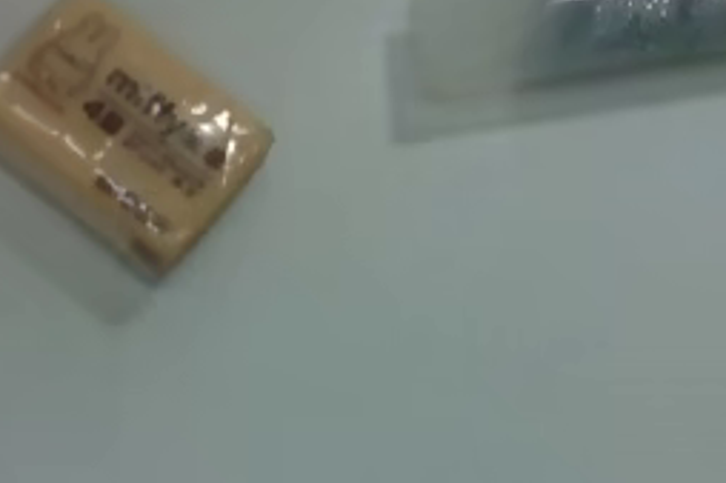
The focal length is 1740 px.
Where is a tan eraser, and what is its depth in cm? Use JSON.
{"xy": [92, 112], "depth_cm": 21.2}
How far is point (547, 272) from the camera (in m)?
0.230
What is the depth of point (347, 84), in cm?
23.3
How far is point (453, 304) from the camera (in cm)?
22.6
